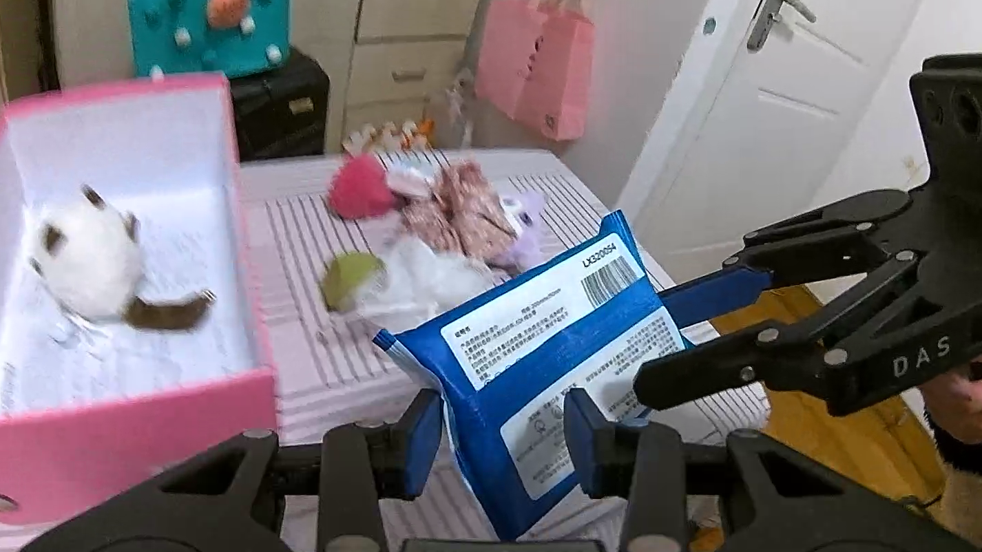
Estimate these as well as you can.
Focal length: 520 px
* **the blue wipes packet depth value:** 191mm.
* **less depth (the red plush at (357,192) vs the pink box):** The pink box.
* **the red plush at (357,192) width (real):** 50mm.
* **the white plush at (93,270) depth estimate:** 247mm.
